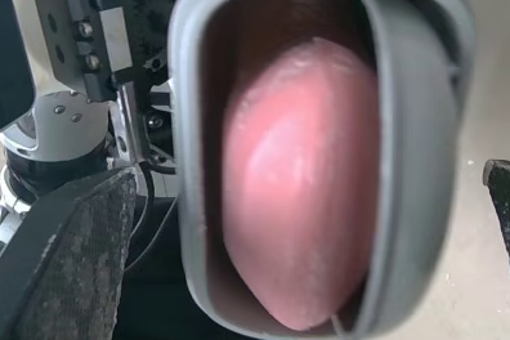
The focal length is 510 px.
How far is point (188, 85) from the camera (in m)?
0.07
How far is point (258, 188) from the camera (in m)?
0.07
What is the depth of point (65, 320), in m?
0.07
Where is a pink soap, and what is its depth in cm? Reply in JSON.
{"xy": [302, 182], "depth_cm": 6.2}
